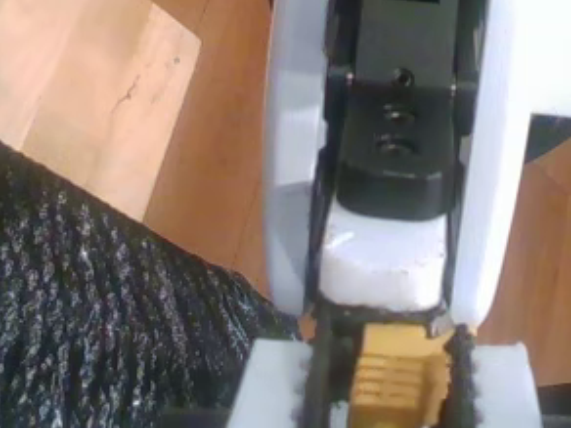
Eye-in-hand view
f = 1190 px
more remote of the point at (81, 67) and the point at (208, 49)	the point at (208, 49)
more remote of the point at (546, 200) and the point at (53, 145)	the point at (546, 200)
more remote of the point at (18, 133) and the point at (210, 14)	the point at (210, 14)
the point at (196, 198) observed depth	2.1 meters
distance the point at (208, 49) to the point at (81, 67)	1.4 meters
